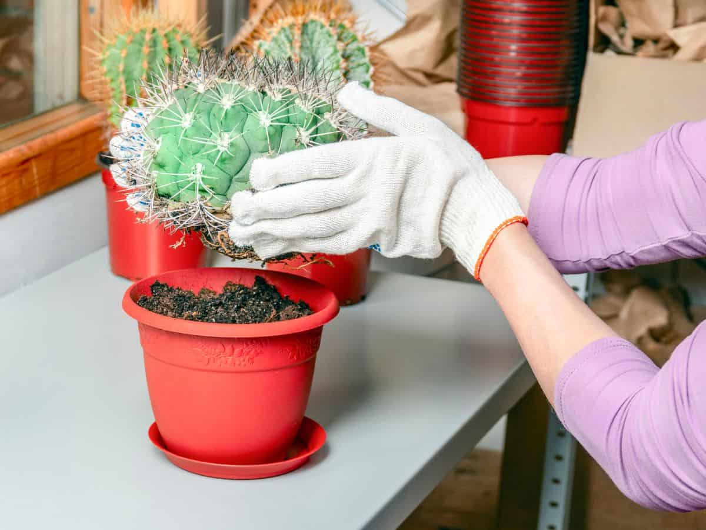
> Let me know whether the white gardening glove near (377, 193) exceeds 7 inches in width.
No.
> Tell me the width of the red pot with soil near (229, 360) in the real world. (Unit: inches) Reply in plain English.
Probably around 6 inches.
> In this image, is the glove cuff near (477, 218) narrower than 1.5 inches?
No.
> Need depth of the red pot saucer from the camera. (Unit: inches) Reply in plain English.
Looks like 40 inches.
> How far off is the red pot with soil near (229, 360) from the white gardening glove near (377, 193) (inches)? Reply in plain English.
Close to 7 inches.
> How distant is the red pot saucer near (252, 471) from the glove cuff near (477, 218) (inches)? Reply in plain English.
About 10 inches.
